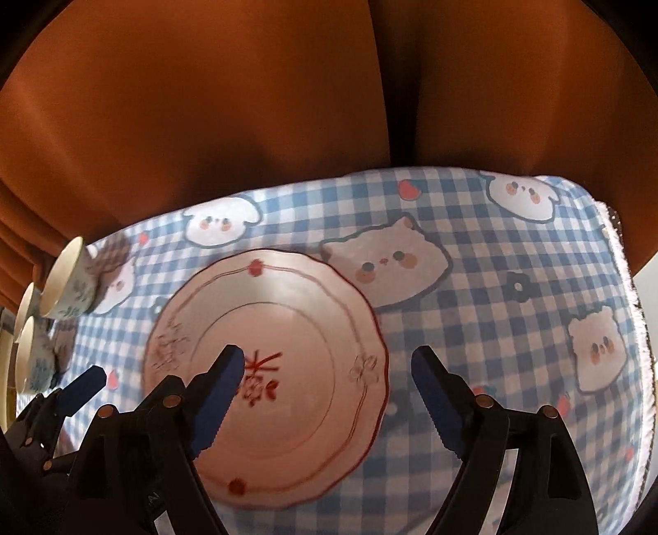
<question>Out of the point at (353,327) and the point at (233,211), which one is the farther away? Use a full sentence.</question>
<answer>Of the point at (353,327) and the point at (233,211), the more distant from the viewpoint is the point at (233,211).</answer>
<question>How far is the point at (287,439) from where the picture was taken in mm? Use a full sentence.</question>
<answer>The z-distance from the camera to the point at (287,439) is 137 mm.</answer>
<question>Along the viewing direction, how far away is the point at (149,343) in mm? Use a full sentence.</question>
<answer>Relative to the camera, the point at (149,343) sits at a depth of 159 mm.</answer>
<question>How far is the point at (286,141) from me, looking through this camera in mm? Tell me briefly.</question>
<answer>The depth of the point at (286,141) is 213 mm.</answer>
